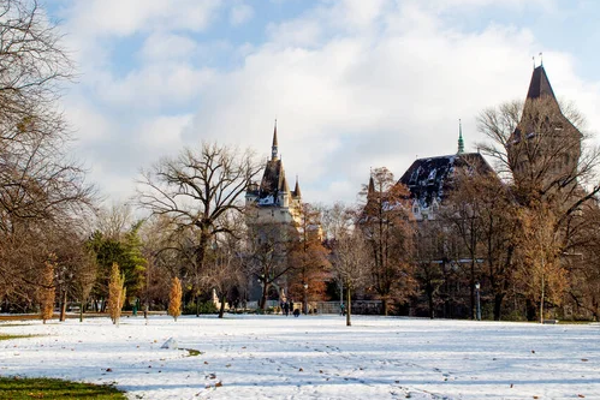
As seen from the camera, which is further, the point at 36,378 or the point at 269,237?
the point at 269,237

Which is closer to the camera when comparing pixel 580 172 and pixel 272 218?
pixel 580 172

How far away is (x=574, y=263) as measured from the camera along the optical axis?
41.1 meters

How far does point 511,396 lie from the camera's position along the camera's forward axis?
9.15 meters

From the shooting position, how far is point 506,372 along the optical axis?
1188 centimetres

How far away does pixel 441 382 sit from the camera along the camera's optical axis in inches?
420

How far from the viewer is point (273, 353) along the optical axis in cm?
1580

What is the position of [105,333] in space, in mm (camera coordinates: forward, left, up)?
(24576, 7964, -5456)

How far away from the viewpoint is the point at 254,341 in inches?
777

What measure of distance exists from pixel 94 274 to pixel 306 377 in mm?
27868

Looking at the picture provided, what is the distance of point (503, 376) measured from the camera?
37.3ft

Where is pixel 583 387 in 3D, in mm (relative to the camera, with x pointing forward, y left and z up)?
(10070, -4736, -3130)

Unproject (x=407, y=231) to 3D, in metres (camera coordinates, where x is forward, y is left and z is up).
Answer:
(46.35, -8.26, -2.41)

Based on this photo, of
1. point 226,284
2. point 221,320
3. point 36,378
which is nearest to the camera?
point 36,378

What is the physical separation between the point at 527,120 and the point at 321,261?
19.9m

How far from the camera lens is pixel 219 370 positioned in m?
12.6

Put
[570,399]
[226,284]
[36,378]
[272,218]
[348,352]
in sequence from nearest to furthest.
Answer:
1. [570,399]
2. [36,378]
3. [348,352]
4. [226,284]
5. [272,218]

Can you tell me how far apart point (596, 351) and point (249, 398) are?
452 inches

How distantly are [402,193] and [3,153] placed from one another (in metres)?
39.9

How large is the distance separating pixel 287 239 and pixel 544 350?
39725 mm

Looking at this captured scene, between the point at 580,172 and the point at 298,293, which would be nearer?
the point at 580,172

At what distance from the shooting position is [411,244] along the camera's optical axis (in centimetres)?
4884

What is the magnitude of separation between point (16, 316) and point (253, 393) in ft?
138
